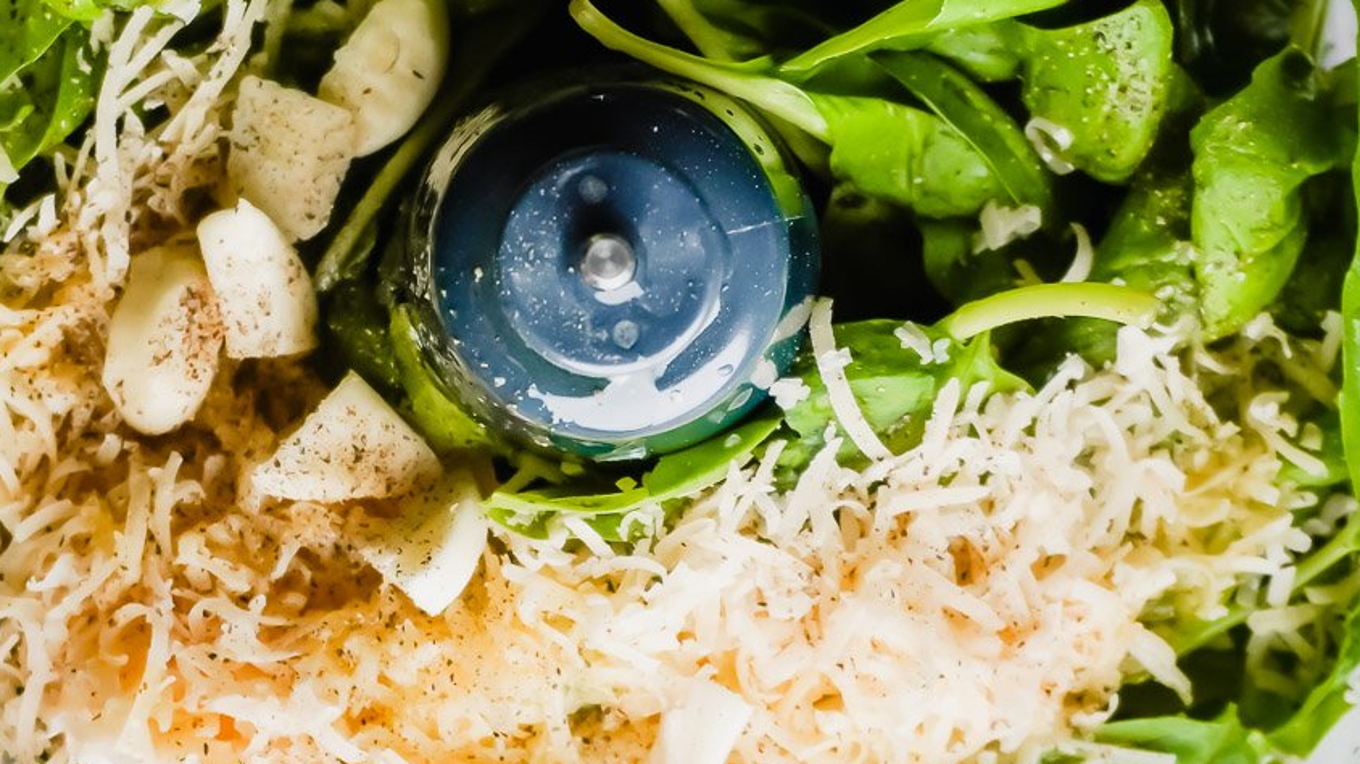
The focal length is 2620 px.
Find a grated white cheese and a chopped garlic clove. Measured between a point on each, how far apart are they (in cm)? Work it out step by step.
Grated white cheese: at (537, 651), depth ≈ 24.1 cm
Chopped garlic clove: at (163, 340), depth ≈ 23.7 cm
Gap in the image plane ≈ 4.4 cm
Depth gap = 24.1 - 23.7 = 0.4 cm
Total distance = √(gap in the image plane² + depth gap²) = √(4.4² + 0.4²) = 4.4 cm
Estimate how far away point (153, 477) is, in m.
0.241
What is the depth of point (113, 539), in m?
0.241
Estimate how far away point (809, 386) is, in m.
0.240
